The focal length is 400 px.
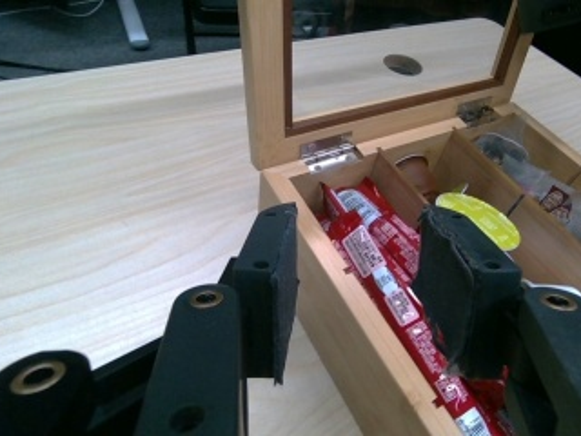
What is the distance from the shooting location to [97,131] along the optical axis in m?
0.35

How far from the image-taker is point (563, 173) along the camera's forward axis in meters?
0.28

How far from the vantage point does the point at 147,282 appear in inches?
10.33

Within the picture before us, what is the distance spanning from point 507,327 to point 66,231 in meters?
0.28

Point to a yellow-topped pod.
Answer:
(480, 220)

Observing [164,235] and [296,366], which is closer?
[296,366]

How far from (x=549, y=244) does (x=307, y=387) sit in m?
0.17

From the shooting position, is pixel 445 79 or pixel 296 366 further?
pixel 445 79

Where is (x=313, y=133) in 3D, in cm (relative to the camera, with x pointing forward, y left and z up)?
(23.9, -1.4, 5.1)

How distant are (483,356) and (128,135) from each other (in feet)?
1.11

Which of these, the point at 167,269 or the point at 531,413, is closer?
the point at 531,413

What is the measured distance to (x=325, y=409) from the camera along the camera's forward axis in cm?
22.1

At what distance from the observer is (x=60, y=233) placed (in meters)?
0.28

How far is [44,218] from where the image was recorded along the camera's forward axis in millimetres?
286

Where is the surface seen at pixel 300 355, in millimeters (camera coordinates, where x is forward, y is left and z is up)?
(239, -7, -83)

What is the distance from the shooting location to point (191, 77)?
41.3 cm

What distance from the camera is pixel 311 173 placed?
236mm

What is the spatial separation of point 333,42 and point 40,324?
237mm
